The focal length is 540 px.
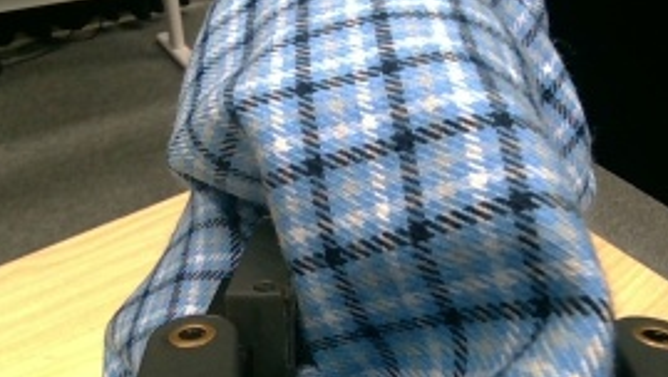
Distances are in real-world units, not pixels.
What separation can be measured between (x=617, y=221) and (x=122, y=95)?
5.100ft

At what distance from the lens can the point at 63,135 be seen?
1.65 m

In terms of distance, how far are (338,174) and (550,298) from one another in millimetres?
31

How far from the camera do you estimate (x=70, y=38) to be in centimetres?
216.5

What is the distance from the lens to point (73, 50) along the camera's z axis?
2090mm

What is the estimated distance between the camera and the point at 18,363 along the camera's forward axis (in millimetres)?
331

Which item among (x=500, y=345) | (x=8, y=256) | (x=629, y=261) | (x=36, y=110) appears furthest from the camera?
(x=36, y=110)

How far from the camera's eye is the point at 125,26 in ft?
7.49

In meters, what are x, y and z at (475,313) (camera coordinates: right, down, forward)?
(0.018, 0.016, 0.069)

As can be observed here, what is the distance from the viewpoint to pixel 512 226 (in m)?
0.07

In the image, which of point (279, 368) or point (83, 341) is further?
point (83, 341)

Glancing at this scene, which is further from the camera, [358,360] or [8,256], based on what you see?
[8,256]

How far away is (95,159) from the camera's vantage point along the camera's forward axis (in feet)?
5.10

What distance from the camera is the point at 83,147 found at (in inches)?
63.02

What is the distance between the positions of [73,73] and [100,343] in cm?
185.4

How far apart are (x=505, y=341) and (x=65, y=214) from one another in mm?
1484

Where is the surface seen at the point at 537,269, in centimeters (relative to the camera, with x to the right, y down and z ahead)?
(2.5, 1.0, 6.6)

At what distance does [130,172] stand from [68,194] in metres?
0.17

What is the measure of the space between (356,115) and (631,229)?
1412mm

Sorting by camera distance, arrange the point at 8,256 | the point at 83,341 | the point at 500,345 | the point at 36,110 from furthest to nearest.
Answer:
the point at 36,110, the point at 8,256, the point at 83,341, the point at 500,345

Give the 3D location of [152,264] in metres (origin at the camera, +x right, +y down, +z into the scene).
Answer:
(-0.134, 0.057, 0.400)

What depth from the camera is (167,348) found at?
2.79 inches
